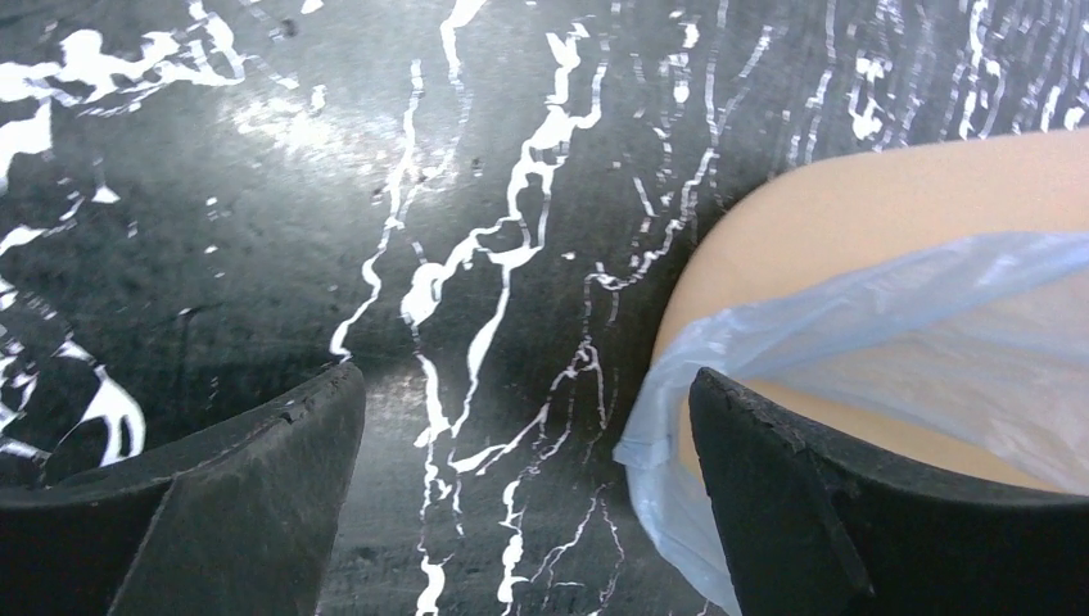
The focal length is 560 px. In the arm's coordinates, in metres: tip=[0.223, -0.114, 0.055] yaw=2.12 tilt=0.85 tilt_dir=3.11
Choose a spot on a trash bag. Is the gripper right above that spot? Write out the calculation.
Trash bag: at (935, 339)
Going straight down, the gripper lands at: (454, 343)
Gap right in the picture ≈ 0.069 m
Gap up in the picture ≈ 0.017 m
Picture right, in the arm's axes = (cos(yaw), sin(yaw)) = (cos(2.12), sin(2.12)) = (-0.522, 0.853)
Picture up, in the arm's axes = (-sin(yaw), cos(yaw)) = (-0.853, -0.522)
Move = gap right · picture right + gap up · picture up = 0.069 · (-0.522, 0.853) + 0.017 · (-0.853, -0.522) = (-0.051, 0.050) m
Target = tip + move = (0.223, -0.114) + (-0.051, 0.050) = (0.172, -0.064) m
Length of the move = √((-0.051)² + 0.050²) = 0.071 m
Lined up (within 0.02 m)? 0.071 ≥ 0.02, so no
